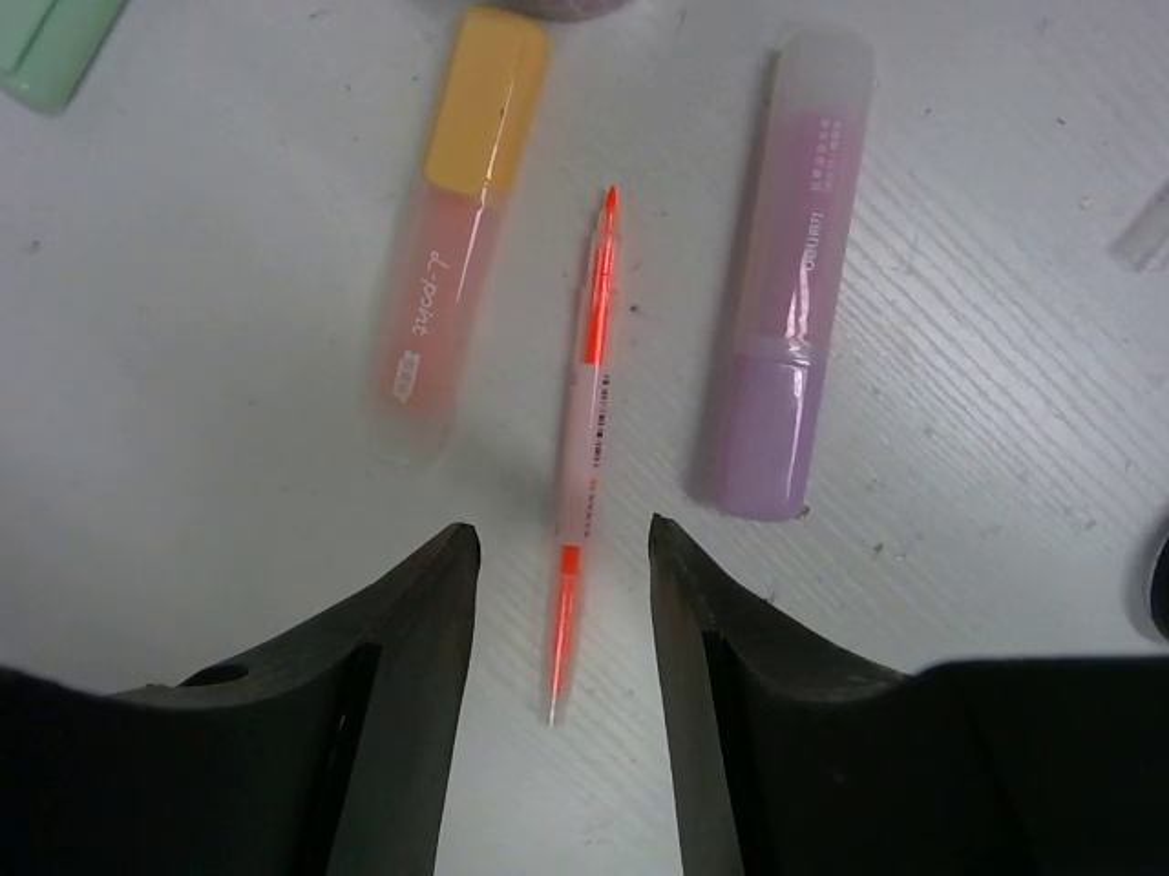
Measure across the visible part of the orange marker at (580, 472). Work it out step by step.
Physical size: about 14.7 cm
Endpoints: (556, 720), (609, 190)
Size in pixels = sqrt((609 - 556)^2 + (720 - 190)^2) = 533 px
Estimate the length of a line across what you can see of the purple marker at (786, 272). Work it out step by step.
Physical size: about 2.3 cm
Endpoints: (746, 266), (840, 281)
Size in pixels = sqrt((840 - 746)^2 + (281 - 266)^2) = 95 px
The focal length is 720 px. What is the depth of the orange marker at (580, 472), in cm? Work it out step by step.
Distance = focal length * physical size / size in pixels = 720 * 14.7 / 533 = 19.9 cm
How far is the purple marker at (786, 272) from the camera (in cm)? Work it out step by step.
Distance = focal length * physical size / size in pixels = 720 * 2.3 / 95 = 17.4 cm
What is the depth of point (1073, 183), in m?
0.18
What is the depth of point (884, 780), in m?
0.04
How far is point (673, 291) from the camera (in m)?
0.19
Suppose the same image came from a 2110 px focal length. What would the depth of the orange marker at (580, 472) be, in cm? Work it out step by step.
Distance = focal length * physical size / size in pixels = 2110 * 14.7 / 533 = 58.2 cm
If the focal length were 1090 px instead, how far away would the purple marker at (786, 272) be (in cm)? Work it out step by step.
Distance = focal length * physical size / size in pixels = 1090 * 2.3 / 95 = 26.4 cm
